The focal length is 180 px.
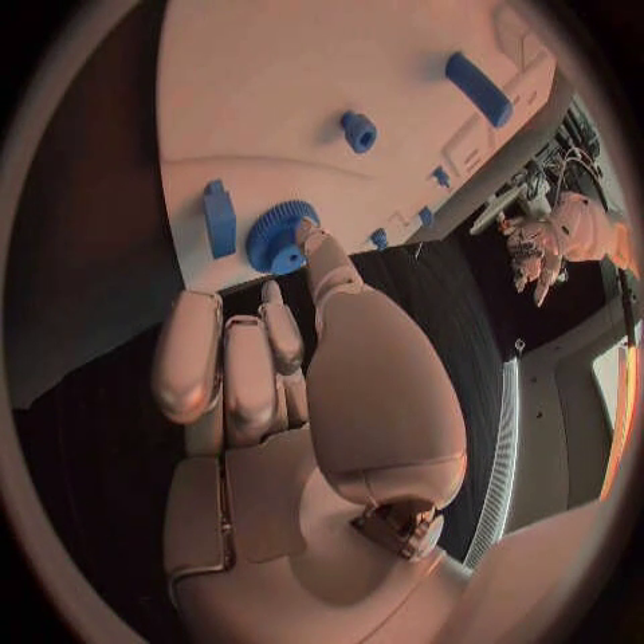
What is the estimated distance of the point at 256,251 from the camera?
0.400 feet

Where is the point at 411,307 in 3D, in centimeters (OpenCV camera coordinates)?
(49.3, -5.8, 88.2)

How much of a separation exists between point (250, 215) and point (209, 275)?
0.057m

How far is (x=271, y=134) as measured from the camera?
57 mm

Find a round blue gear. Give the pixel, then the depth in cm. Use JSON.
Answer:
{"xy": [279, 235], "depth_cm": 12.0}

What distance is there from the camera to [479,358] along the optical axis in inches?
49.09

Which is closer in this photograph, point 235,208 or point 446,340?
point 235,208

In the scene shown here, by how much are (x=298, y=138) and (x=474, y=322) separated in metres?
2.093

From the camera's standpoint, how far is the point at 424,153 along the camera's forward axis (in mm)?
124

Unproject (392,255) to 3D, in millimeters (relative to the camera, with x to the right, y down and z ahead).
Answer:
(424, -301, 956)

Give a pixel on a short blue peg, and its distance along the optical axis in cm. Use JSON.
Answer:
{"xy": [360, 130], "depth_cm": 6.0}

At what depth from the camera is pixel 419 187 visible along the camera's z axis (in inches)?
6.96

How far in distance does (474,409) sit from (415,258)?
3.234 ft

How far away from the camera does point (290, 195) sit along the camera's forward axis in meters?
0.109

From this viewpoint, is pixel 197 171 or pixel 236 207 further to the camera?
pixel 236 207

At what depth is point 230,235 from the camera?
76 millimetres

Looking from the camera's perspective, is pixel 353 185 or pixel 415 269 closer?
pixel 353 185

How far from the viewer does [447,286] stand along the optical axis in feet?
4.204

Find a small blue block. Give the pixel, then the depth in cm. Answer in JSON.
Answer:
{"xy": [220, 219], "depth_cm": 6.7}

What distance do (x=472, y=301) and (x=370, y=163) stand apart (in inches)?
90.39
